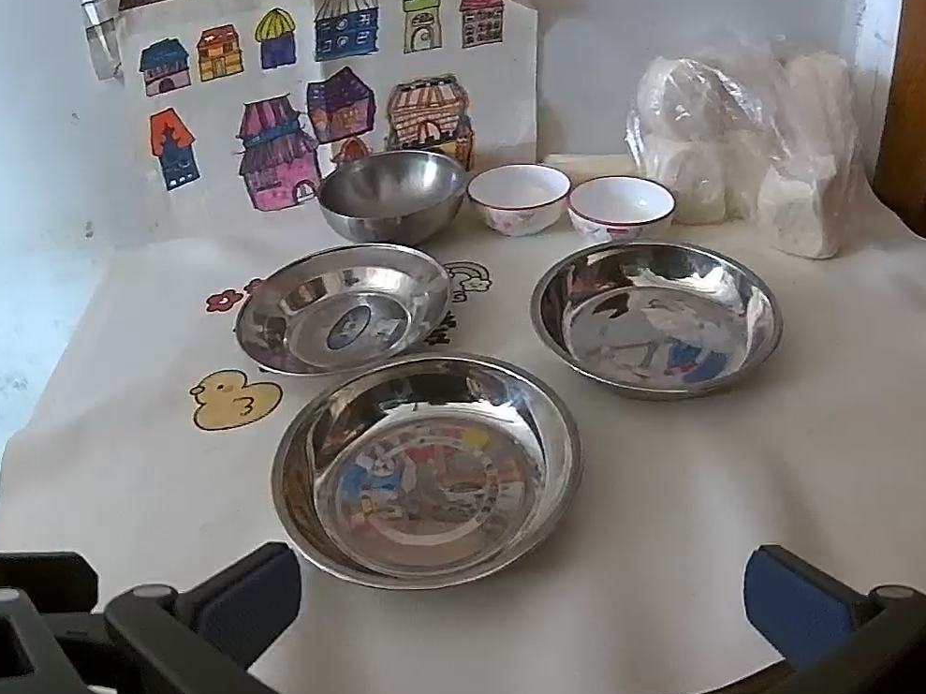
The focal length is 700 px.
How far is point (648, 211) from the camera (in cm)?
56.9
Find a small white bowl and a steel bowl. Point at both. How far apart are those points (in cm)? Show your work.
Small white bowl: at (516, 199), depth ≈ 59.8 cm
Steel bowl: at (422, 474), depth ≈ 38.8 cm
Difference across the image ≈ 21.9 cm
Depth difference = 59.8 - 38.8 = 21.0 cm
Distance = sqrt(difference across the image^2 + depth difference^2) = sqrt(21.9^2 + 21.0^2) = 30.3 cm
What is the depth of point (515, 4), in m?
0.54
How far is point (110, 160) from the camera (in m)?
0.56
